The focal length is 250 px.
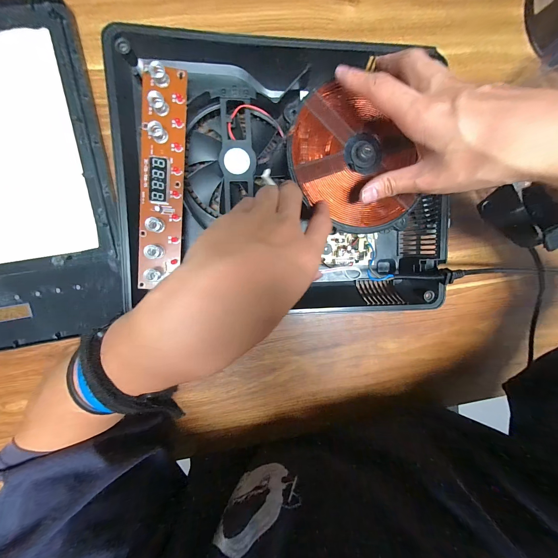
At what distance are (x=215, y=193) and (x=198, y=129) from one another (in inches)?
2.87

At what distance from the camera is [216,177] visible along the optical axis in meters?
0.272

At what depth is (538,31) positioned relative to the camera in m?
0.342

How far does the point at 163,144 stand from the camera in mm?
241

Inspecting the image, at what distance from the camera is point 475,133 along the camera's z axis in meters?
0.174

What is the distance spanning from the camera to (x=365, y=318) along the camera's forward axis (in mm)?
331

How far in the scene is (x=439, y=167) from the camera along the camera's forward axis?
0.197 metres

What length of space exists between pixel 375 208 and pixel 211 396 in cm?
30.2

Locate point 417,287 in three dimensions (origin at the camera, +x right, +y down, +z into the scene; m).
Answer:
(0.167, 0.010, 0.301)

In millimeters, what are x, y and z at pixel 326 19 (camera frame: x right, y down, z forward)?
(56, -304, 292)

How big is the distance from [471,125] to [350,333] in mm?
242

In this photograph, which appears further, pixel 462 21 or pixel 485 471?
pixel 462 21

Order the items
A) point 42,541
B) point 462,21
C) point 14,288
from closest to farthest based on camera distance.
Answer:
1. point 42,541
2. point 14,288
3. point 462,21

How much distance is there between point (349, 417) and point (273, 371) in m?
0.128

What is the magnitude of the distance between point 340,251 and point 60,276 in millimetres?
322

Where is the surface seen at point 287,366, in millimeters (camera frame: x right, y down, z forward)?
(11, 115, 329)

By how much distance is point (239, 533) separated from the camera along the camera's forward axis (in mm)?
200

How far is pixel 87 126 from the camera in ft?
0.888

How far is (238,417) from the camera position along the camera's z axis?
33.0 cm

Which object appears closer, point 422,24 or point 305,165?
point 305,165

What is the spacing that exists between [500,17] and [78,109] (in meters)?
0.525

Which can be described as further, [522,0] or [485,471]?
[522,0]

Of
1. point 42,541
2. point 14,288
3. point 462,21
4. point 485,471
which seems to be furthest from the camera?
point 462,21
